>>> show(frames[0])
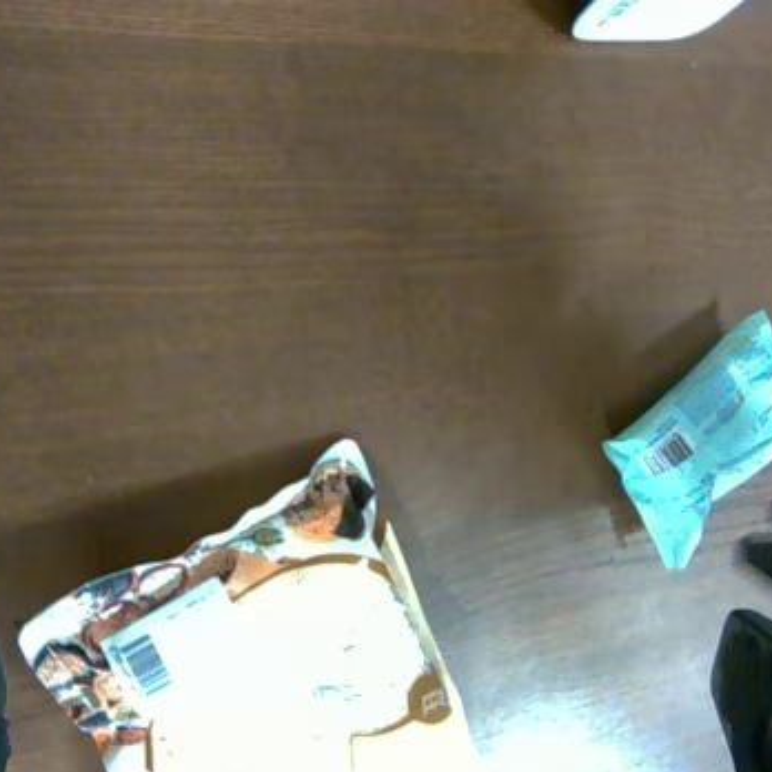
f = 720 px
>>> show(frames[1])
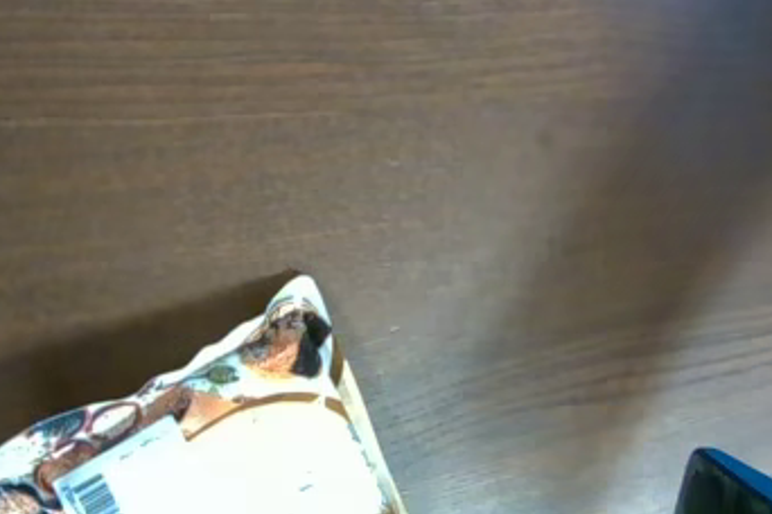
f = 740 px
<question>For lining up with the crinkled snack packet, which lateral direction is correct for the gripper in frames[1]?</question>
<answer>left</answer>
